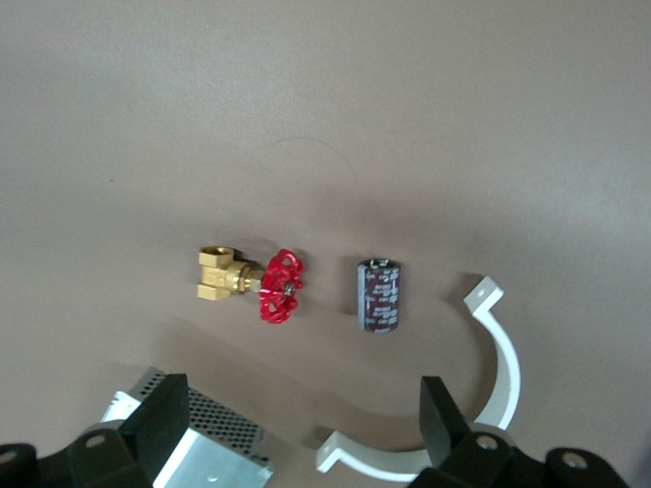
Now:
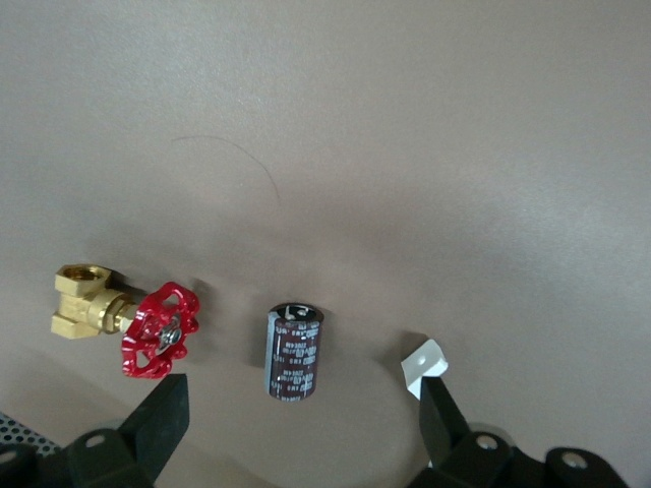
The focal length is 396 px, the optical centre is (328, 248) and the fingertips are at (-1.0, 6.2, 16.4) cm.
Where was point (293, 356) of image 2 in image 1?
[381, 295]
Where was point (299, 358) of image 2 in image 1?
[386, 297]
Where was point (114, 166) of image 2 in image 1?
[230, 169]
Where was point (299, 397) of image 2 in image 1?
[388, 328]
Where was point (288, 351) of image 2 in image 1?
[377, 292]
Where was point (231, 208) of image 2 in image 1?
[320, 191]
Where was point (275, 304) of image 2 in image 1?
[360, 261]
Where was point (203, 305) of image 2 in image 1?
[304, 268]
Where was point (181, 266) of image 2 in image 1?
[285, 240]
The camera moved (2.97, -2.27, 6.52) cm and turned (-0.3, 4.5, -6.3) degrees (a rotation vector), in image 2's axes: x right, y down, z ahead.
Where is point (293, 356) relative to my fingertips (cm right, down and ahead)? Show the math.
Match in image 1: (381, 295)
Lens distortion: small
With the camera's turn undone = (381, 295) rotated by (0.3, -4.5, 6.3) degrees = (344, 296)
Parallax in y = 296 - 356 = -60 px
Pixels from centre = 296 - 248 = 48 px
Depth = (focal length * move down - pixels from centre * move ahead) / parallax = (396 * (-2.27) - 48 * 6.52) / (-60) = (-898.92 - 312.96) / (-60) = -1211.88 / (-60) = 20.2 cm
Right of the camera = (x - centre x) * depth / focal length = (293 - 328) * 20.2 / 396 = -1.8 cm
Down from the camera = (y - centre y) * depth / focal length = (356 - 248) * 20.2 / 396 = 5.5 cm
From the fingertips = (right, down, depth) - fingertips = (-1.8, 5.5, 20.2) - (-1.0, 6.2, 16.4) = (-0.8, -0.7, 3.8) cm
Would closing now pinch that exact spot? no
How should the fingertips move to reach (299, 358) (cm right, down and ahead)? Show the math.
Match in image 1: (386, 297)
Lens distortion: small
With the camera's turn undone = (386, 297) rotated by (0.3, -4.5, 6.3) degrees = (349, 299)
Parallax in y = 299 - 358 = -59 px
Pixels from centre = 299 - 248 = 51 px
Depth = (focal length * move down - pixels from centre * move ahead) / parallax = (396 * (-2.27) - 51 * 6.52) / (-59) = (-898.92 - 332.52) / (-59) = -1231.44 / (-59) = 20.9 cm
Right of the camera = (x - centre x) * depth / focal length = (299 - 328) * 20.9 / 396 = -1.5 cm
Down from the camera = (y - centre y) * depth / focal length = (358 - 248) * 20.9 / 396 = 5.8 cm
From the fingertips = (right, down, depth) - fingertips = (-1.5, 5.8, 20.9) - (-1.0, 6.2, 16.4) = (-0.5, -0.4, 4.5) cm
Would closing now pinch that exact spot? no
